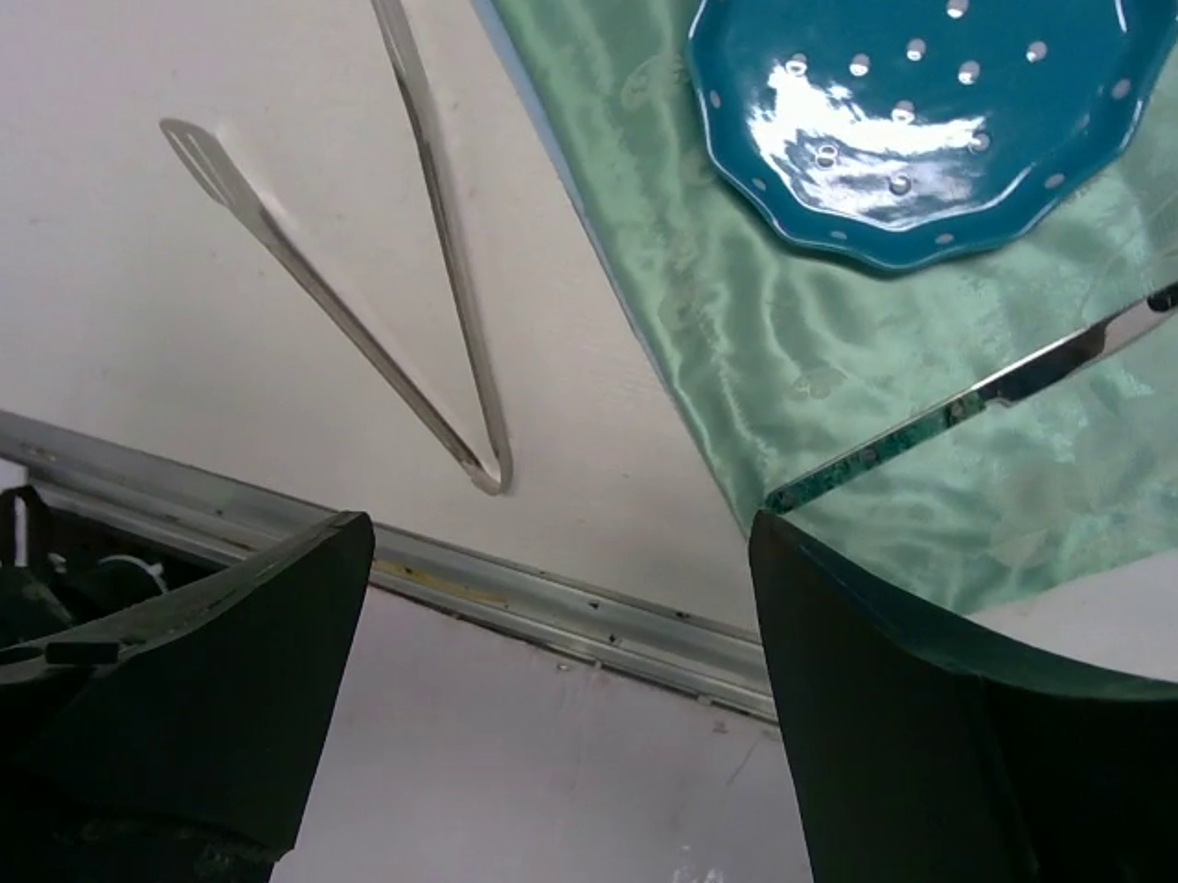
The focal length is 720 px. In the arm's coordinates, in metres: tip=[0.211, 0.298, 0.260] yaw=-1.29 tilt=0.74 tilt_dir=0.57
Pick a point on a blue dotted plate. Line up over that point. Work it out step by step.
Blue dotted plate: at (902, 137)
Going straight down, the gripper lands at: (692, 404)
Offset right in the picture ≈ 0.092 m
Offset up in the picture ≈ 0.127 m
Picture right, in the arm's axes = (cos(yaw), sin(yaw)) = (cos(-1.29), sin(-1.29)) = (0.277, -0.961)
Picture up, in the arm's axes = (-sin(yaw), cos(yaw)) = (0.961, 0.277)
Move = offset right · picture right + offset up · picture up = 0.092 · (0.277, -0.961) + 0.127 · (0.961, 0.277) = (0.148, -0.053) m
New position = tip + move = (0.211, 0.298) + (0.148, -0.053) = (0.359, 0.245) m
Distance to move = √(0.148² + (-0.053)²) = 0.157 m
Lined up already (within 0.02 m)? 0.157 ≥ 0.02, so no
